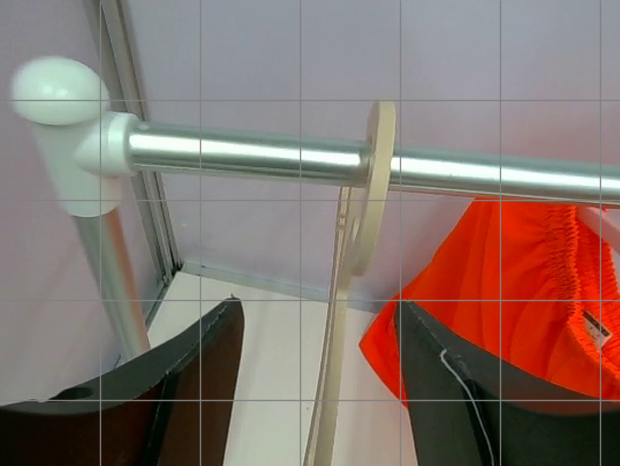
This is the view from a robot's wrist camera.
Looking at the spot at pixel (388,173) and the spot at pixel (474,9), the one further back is the spot at pixel (474,9).
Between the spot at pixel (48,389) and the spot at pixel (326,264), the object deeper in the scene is the spot at pixel (326,264).
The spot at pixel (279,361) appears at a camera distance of 678 millimetres.
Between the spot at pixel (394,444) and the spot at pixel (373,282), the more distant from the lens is the spot at pixel (373,282).
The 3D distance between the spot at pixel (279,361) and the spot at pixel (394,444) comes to 205 millimetres.
